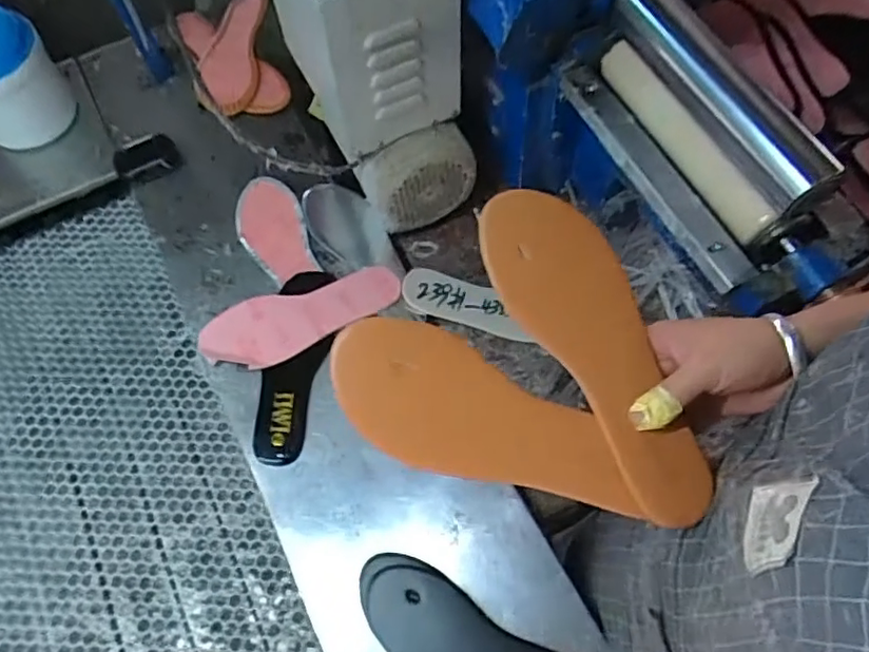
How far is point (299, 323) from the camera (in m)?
0.759
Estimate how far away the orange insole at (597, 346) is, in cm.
42.0
